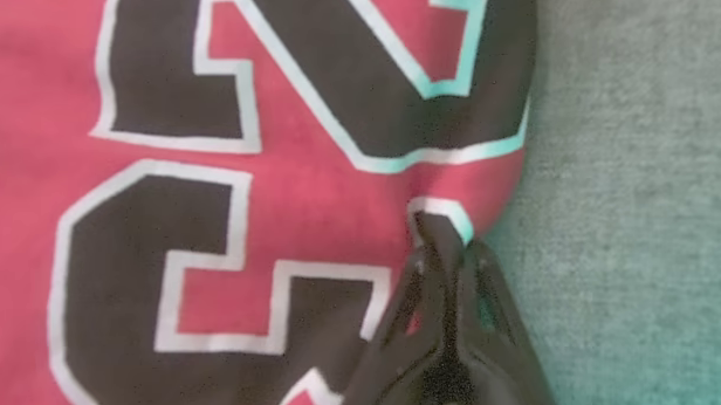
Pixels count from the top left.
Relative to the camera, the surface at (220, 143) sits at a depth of 9.3 cm.
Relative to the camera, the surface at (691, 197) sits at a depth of 8.0 cm.
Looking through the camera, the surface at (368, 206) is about 8.8 cm away.
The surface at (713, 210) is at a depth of 7.8 cm.
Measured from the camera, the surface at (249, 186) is 8.9 cm away.
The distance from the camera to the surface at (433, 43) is 8.8 cm.
